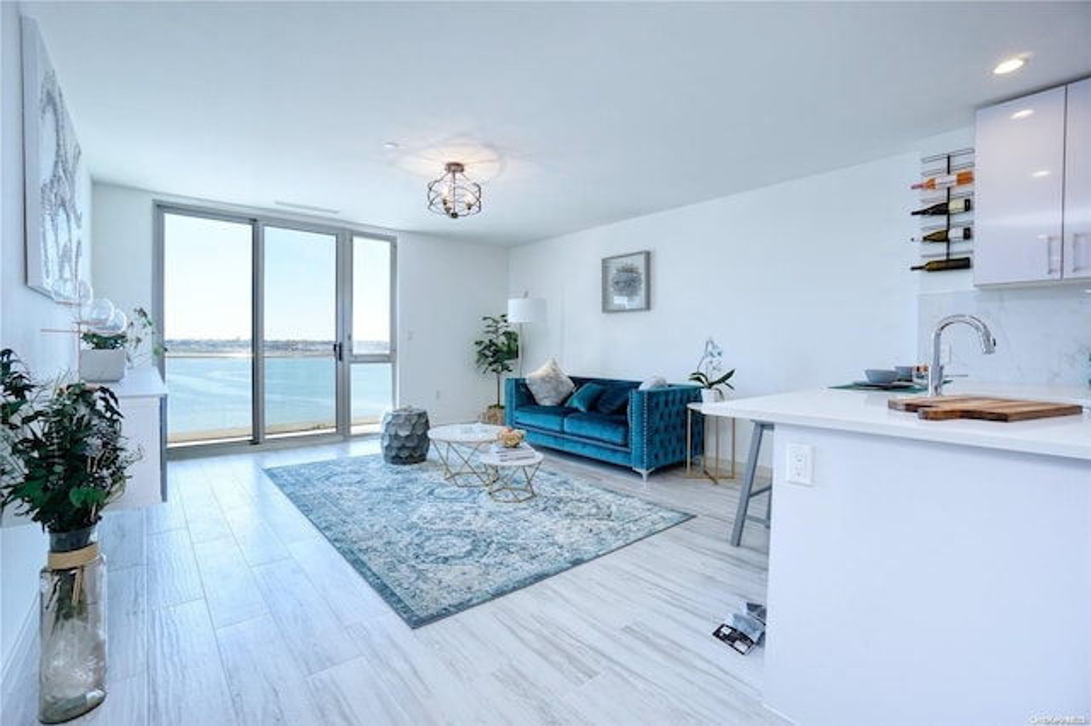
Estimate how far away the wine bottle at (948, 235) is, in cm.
318.2
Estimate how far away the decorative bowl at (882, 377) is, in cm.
257.4
